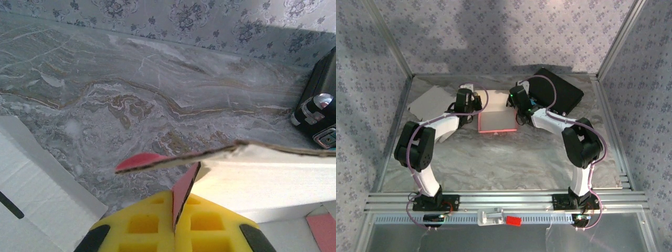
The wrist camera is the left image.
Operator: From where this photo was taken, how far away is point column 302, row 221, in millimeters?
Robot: It's about 204 mm away.
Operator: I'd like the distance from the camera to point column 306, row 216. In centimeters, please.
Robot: 20.5 cm.
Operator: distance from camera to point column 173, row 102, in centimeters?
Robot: Estimated at 27.7 cm.
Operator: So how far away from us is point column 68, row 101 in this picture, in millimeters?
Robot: The camera is 235 mm from point column 68, row 101.
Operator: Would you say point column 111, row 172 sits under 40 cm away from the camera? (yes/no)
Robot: yes
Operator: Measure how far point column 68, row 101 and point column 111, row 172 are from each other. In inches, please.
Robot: Just about 3.9 in.
